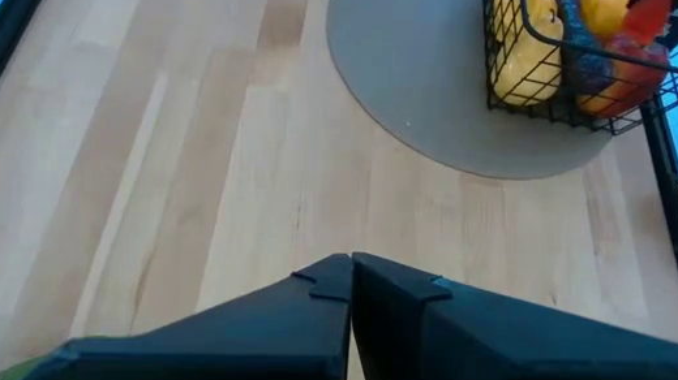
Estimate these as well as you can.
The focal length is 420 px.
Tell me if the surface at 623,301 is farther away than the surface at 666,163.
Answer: No.
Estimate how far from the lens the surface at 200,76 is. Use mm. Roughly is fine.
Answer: 448mm.
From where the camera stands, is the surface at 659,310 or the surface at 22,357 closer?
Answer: The surface at 22,357.
